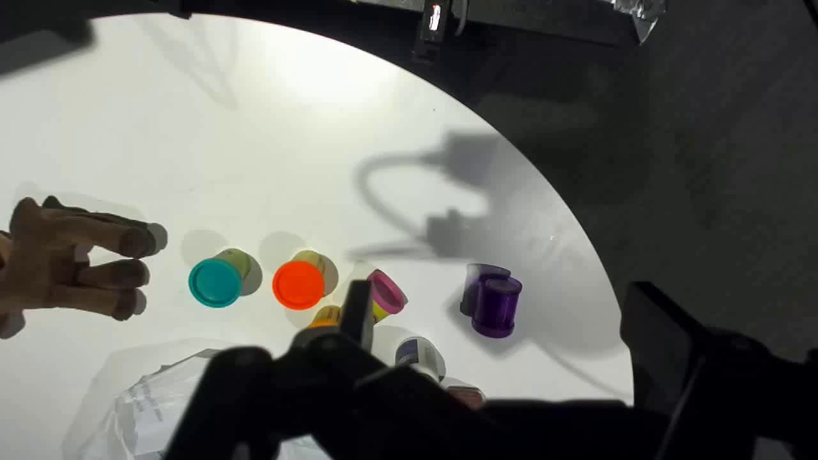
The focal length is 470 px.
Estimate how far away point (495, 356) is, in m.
0.549
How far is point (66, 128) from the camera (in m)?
0.469
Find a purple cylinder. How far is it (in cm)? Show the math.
Location: (493, 320)
Edges: (490, 337), (502, 279)
Apparent size = √((502 − 490)² + (337 − 279)²) = 59 px
Physical size ≈ 6.2 cm
Distance from the camera = focal length × physical size ÷ apparent size = 470 × 6.2 ÷ 59 = 49.4 cm
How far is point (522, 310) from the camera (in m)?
0.531
